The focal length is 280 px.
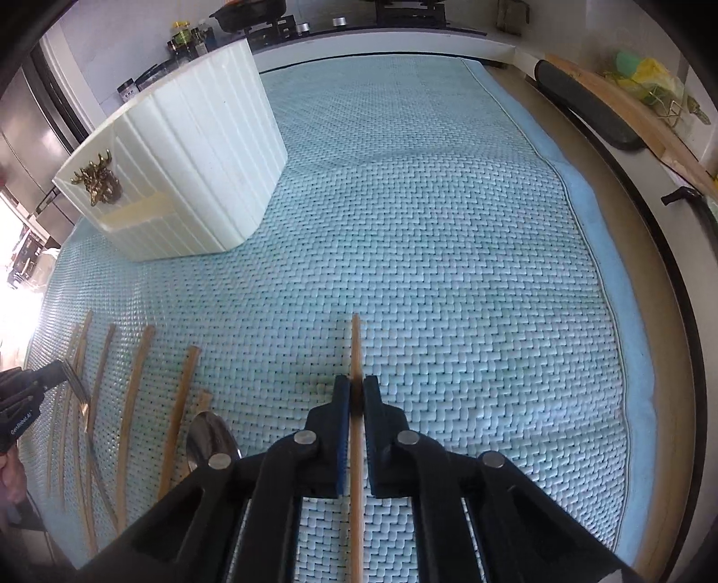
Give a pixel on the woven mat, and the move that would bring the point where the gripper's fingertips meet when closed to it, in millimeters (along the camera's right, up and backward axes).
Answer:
[449,247], offset (58, 76, -32)

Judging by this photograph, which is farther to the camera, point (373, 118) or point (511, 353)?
point (373, 118)

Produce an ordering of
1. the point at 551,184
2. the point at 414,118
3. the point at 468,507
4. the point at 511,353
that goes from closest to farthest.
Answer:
the point at 468,507 < the point at 511,353 < the point at 551,184 < the point at 414,118

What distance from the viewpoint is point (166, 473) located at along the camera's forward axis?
11.7cm

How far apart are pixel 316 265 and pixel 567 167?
25.8 centimetres

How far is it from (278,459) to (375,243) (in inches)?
5.34

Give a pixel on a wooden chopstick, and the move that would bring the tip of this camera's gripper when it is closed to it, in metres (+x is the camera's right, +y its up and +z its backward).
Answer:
[356,350], offset (0.000, 0.017, -0.006)

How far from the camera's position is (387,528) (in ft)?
0.33

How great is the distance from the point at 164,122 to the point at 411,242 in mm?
159

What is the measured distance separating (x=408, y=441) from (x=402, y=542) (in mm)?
76

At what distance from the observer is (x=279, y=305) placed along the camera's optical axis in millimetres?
159

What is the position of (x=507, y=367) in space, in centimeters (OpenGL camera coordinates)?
(8.0, -3.0, -12.7)

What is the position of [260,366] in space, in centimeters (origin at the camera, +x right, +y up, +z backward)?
(-5.2, -3.1, -14.5)

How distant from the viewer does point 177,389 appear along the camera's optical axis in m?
0.14

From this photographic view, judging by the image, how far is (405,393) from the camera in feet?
0.43

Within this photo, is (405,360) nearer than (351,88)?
Yes

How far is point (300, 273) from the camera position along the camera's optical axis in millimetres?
166

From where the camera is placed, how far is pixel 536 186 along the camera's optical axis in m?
0.17

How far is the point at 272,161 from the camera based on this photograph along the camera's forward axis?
17.9 centimetres
